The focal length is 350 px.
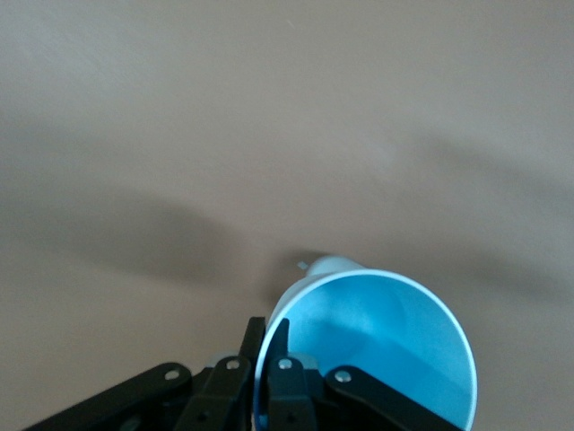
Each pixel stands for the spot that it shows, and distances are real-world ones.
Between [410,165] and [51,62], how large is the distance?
0.34 metres

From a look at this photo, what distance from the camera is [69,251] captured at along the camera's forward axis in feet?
1.06

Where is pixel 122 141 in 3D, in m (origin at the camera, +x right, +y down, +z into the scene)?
(-0.151, -0.070, 0.311)

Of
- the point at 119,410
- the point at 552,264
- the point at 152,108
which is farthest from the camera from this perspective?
the point at 552,264

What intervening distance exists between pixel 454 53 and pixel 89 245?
15.55 inches

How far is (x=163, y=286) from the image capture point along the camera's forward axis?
1.118 feet

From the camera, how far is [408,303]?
171 mm

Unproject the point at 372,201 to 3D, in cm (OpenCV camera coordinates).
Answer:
(8.4, -1.8, 35.2)

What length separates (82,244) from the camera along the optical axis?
1.061ft

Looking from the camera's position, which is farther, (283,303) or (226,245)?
(226,245)

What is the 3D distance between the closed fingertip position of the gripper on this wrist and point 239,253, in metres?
0.19

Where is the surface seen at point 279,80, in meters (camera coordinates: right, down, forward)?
(-0.010, -0.128, 0.319)

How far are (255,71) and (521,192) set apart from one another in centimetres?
30.7

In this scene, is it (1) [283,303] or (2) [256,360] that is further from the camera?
(1) [283,303]

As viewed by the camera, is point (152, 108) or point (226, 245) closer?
point (152, 108)

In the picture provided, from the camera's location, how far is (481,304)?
1.286 ft

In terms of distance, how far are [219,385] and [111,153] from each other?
27.1cm

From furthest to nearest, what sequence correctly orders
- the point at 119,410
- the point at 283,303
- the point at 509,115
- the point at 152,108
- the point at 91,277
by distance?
the point at 509,115, the point at 91,277, the point at 152,108, the point at 283,303, the point at 119,410

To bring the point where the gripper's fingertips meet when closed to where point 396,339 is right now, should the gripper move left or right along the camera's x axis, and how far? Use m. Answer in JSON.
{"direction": "right", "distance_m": 0.065}

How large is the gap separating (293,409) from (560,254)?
1.419 ft

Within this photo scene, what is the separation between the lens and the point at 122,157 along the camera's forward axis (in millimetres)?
314

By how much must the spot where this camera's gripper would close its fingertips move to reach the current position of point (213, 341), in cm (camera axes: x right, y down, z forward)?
(-6.8, 6.4, 19.4)

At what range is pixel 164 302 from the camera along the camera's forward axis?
0.34 m

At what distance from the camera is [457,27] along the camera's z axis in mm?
331

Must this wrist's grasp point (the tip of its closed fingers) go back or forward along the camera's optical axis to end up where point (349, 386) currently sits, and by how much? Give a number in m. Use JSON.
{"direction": "back", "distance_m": 0.059}

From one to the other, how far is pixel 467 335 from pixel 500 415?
12.6 cm

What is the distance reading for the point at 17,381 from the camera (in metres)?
0.34
